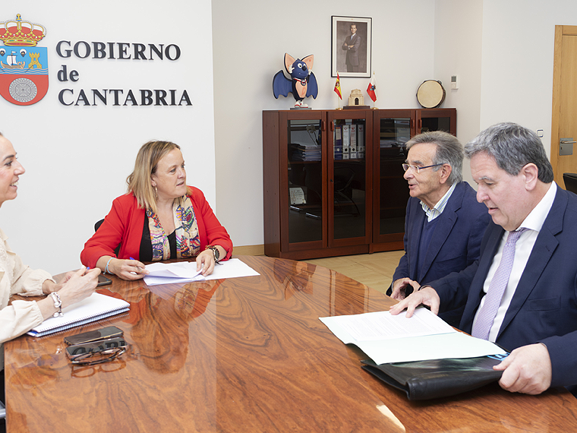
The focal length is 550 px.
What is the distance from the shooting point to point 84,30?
3943 millimetres

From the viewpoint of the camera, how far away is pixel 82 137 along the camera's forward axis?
403cm

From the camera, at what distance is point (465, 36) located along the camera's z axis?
606cm

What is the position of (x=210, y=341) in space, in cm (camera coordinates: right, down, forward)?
(-22, 36, 157)

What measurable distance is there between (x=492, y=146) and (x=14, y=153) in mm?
1633

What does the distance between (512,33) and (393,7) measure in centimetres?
132

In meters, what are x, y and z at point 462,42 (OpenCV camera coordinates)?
(1.92, -1.91, 6.10)

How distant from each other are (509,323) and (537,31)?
546 centimetres

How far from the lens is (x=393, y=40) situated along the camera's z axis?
6.31 metres

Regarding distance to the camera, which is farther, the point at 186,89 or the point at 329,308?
the point at 186,89

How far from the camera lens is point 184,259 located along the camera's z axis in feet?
8.81

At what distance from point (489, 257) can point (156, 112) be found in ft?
9.93

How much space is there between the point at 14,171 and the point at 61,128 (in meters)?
2.21

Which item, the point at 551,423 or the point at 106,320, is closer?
the point at 551,423

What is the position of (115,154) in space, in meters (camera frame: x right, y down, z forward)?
(-1.31, -0.47, 4.13)

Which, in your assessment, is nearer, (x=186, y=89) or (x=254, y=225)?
(x=186, y=89)

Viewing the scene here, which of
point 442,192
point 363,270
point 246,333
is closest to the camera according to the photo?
point 246,333

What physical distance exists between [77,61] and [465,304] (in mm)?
3256

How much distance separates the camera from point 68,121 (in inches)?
157

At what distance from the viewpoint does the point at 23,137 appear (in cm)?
388

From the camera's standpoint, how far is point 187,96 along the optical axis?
14.0ft

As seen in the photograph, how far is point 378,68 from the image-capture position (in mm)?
6284

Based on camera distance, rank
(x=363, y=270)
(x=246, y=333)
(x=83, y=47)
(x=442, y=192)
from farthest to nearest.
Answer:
(x=363, y=270) > (x=83, y=47) > (x=442, y=192) > (x=246, y=333)
